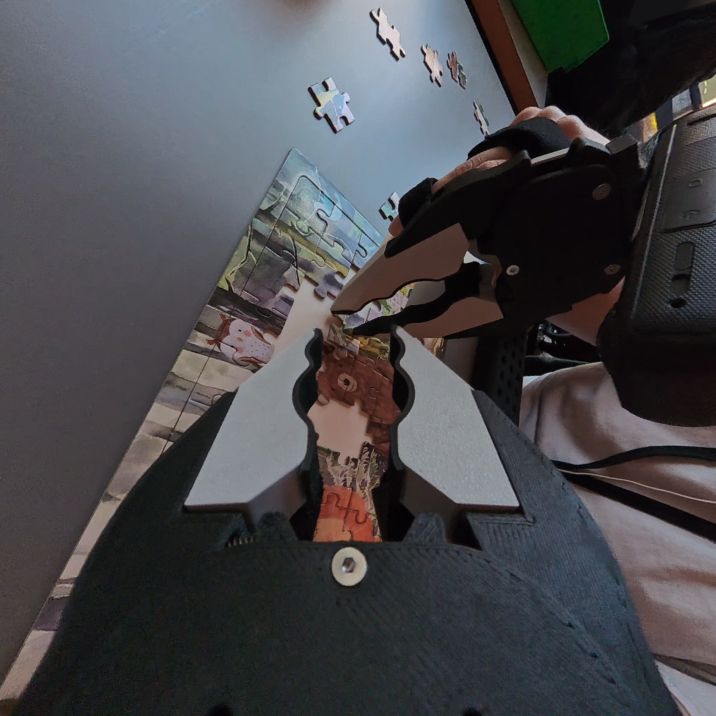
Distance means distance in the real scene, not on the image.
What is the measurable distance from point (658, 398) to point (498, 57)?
2.423 ft

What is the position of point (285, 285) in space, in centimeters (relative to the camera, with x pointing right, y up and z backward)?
(-4.7, 4.7, -19.7)

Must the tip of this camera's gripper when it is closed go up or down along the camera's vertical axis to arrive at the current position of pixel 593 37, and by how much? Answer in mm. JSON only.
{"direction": "up", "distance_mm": 597}

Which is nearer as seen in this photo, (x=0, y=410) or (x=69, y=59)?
(x=0, y=410)

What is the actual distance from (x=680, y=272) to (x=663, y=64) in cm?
108.0

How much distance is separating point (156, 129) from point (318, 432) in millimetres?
190

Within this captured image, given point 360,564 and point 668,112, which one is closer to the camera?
point 360,564

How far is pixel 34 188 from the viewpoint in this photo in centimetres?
12.3

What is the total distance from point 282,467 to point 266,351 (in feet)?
0.40

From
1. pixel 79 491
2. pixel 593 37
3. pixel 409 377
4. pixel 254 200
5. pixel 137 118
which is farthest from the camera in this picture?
pixel 593 37

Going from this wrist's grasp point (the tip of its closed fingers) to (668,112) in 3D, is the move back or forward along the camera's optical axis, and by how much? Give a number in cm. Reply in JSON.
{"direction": "forward", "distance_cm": 79.8}

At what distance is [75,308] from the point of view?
127 mm

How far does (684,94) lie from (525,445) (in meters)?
1.58

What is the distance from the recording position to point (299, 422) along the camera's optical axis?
0.08 meters

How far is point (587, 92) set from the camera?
0.74 m

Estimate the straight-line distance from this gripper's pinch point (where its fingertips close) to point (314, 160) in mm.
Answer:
153

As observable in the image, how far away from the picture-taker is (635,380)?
0.263ft

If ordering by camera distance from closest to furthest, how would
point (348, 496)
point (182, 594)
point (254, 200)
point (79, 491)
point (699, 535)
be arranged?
point (182, 594) < point (79, 491) < point (254, 200) < point (348, 496) < point (699, 535)

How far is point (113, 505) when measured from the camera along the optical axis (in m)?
0.13

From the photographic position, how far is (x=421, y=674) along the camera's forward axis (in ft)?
0.13

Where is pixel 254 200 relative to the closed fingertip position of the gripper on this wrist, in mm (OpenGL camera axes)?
(-64, 84, -35)

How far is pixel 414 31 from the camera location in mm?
338

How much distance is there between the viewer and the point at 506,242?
13.9 centimetres

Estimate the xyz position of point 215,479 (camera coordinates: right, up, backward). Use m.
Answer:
(-0.033, -0.028, -0.069)

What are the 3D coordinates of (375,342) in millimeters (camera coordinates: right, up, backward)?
(14, 13, -245)

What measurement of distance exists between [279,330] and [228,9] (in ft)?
0.67

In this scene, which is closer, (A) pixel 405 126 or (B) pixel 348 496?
(B) pixel 348 496
